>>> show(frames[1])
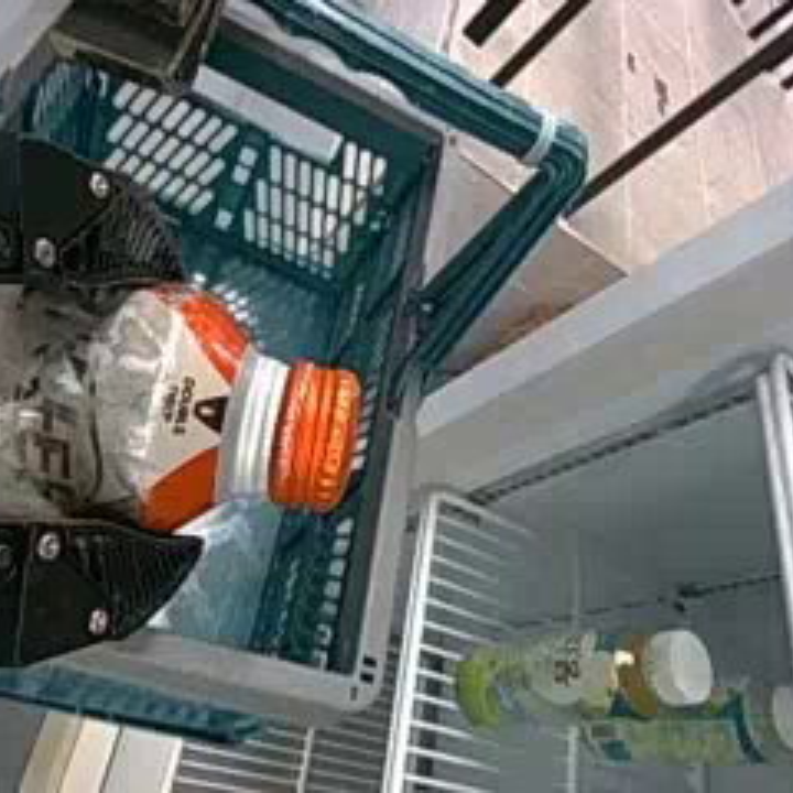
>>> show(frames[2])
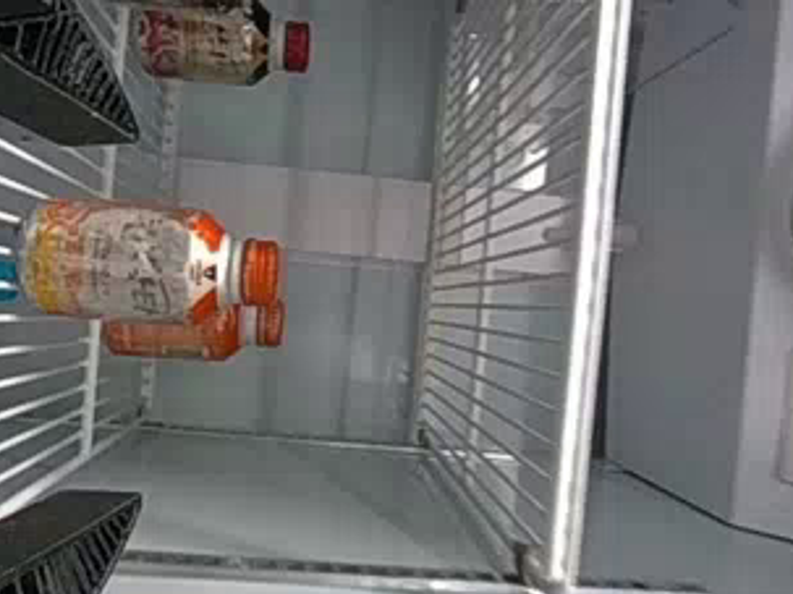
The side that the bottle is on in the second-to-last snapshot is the right.
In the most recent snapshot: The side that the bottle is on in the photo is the left.
